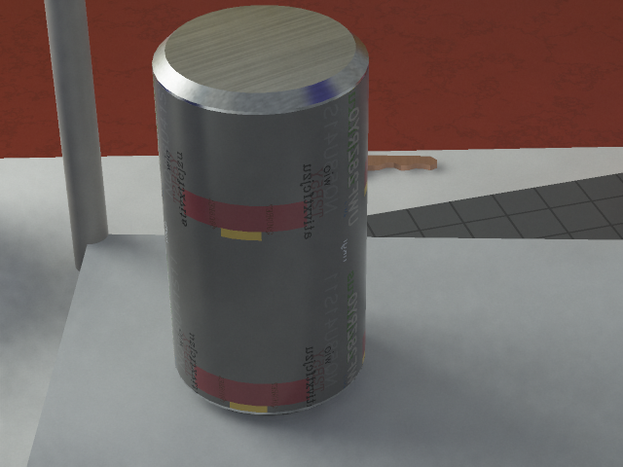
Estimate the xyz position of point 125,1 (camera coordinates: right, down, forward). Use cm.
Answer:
(-29.3, -36.4, 239.9)

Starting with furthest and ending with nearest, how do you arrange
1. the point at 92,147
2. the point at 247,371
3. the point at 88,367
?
the point at 92,147 → the point at 88,367 → the point at 247,371

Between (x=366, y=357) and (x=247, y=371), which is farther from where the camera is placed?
(x=366, y=357)

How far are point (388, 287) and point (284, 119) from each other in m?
0.142

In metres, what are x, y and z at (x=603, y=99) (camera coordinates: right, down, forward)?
(0.405, -0.186, 2.124)

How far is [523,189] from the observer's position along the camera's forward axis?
649 mm

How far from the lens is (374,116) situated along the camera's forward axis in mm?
2092

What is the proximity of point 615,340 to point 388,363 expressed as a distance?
0.082 metres

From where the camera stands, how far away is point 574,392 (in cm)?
51.6

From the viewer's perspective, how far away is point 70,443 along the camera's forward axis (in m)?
0.497

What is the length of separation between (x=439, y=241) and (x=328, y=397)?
0.108 meters

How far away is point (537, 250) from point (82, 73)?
185 mm

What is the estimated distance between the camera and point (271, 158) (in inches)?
17.60

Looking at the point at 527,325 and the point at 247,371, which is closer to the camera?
the point at 247,371

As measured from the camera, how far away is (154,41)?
228.4 centimetres

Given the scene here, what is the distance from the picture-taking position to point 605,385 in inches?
20.43

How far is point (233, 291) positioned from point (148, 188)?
0.612 ft

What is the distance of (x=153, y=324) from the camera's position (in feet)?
1.803

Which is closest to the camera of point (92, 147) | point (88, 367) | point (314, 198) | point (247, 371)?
point (314, 198)

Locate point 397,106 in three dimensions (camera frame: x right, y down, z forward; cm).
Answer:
(11.9, -17.6, 211.4)

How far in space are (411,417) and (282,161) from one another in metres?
0.109

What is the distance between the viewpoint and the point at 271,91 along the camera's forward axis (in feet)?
1.442
